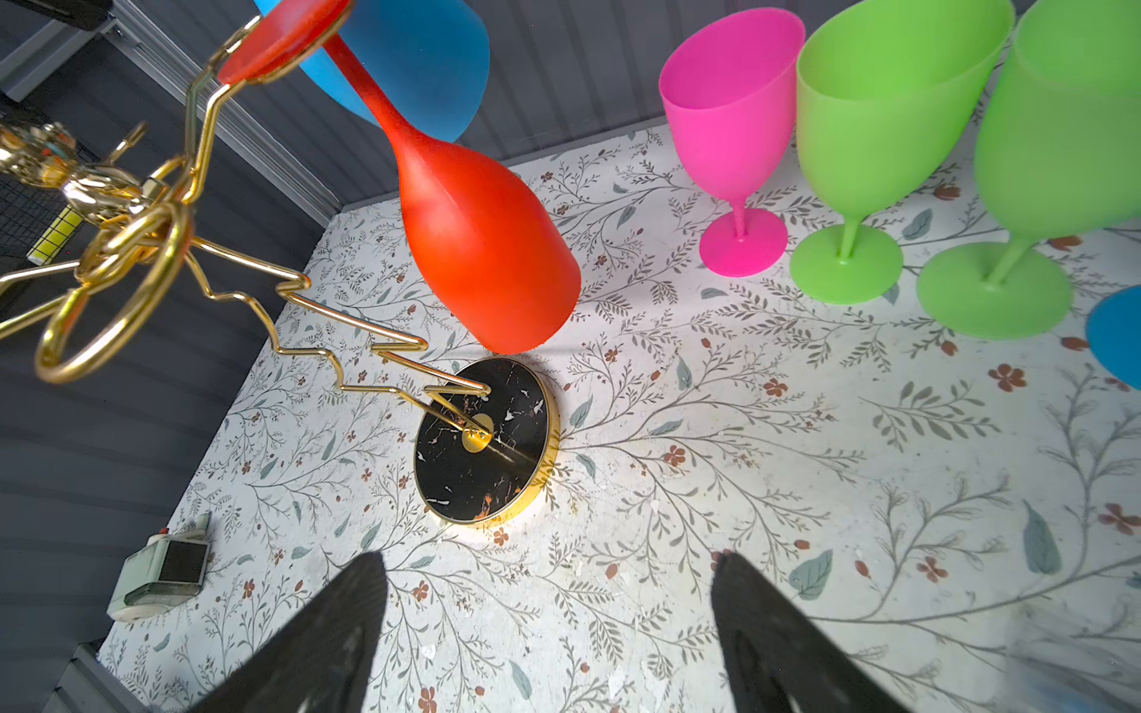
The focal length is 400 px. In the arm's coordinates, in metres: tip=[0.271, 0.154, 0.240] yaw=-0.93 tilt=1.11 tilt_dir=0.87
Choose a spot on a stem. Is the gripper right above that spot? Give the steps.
Stem: at (1016, 248)
Going straight down, the gripper lands at: (688, 611)
Offset right in the image ~ 0.233 m
Offset up in the image ~ 0.167 m
Image right, in the arm's axes = (cos(yaw), sin(yaw)) = (cos(-0.93), sin(-0.93)) = (0.598, -0.802)
Image up, in the arm's axes = (-sin(yaw), cos(yaw)) = (0.802, 0.598)
Move = offset right * image right + offset up * image up = 0.233 * (0.598, -0.802) + 0.167 * (0.802, 0.598) = (0.273, -0.087) m
New position = tip + move = (0.271, 0.154) + (0.273, -0.087) = (0.544, 0.067) m
Distance to move = sqrt(0.273**2 + (-0.087)**2) = 0.287 m
Lined up (within 0.02 m)? 0.287 >= 0.02, so no
